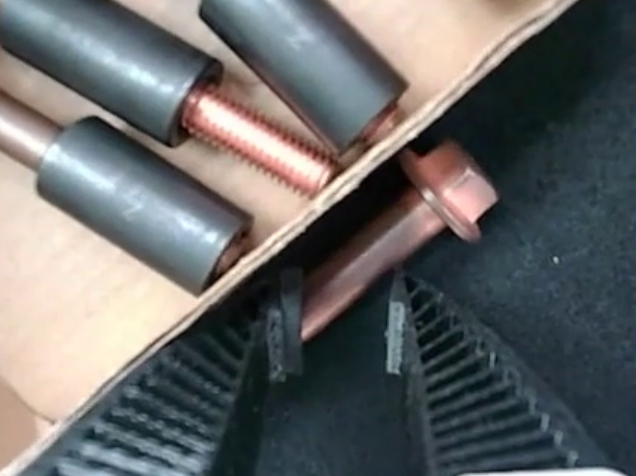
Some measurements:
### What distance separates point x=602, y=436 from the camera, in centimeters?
Approximately 11 cm.

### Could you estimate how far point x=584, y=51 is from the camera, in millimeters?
Somewhere near 93 mm.

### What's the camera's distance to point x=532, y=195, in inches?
Around 4 in.

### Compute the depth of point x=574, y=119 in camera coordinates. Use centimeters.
Maybe 10 cm.

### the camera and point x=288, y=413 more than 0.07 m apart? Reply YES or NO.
YES

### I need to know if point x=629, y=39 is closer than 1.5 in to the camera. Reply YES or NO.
NO

